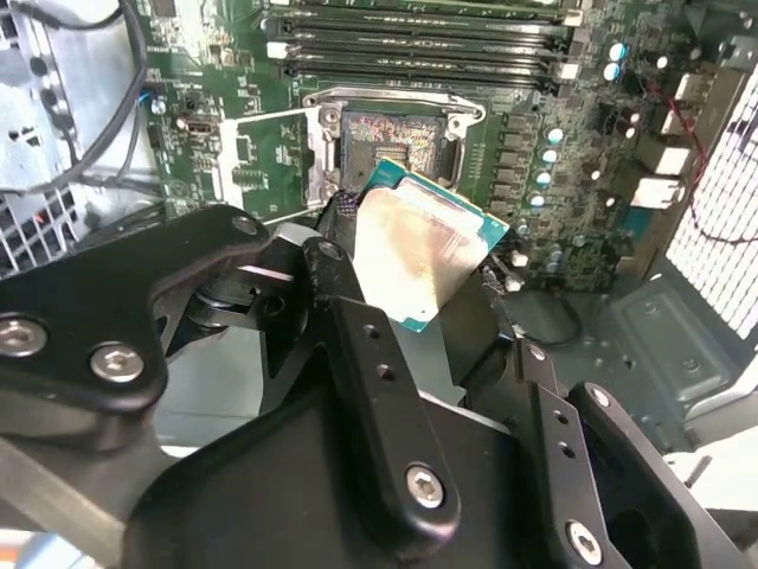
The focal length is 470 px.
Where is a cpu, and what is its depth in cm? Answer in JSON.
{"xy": [432, 243], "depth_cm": 14.3}
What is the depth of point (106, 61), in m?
0.27
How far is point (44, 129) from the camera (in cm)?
20.1
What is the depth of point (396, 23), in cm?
23.8
